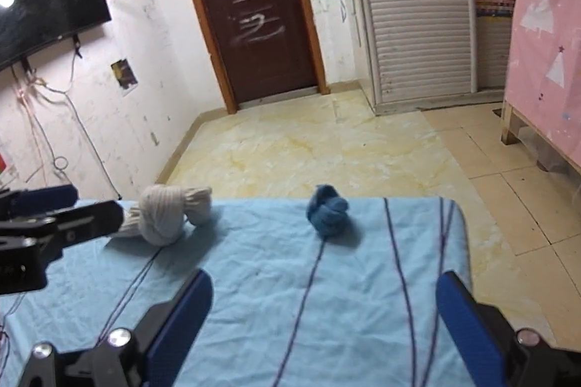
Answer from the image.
required jaw opening for the blue ball (cm)	3.4
the cloth z distance from camera (cm)	16.1
the blue ball seen at (327, 216) → the cloth seen at (318, 380) length (cm)	12.3
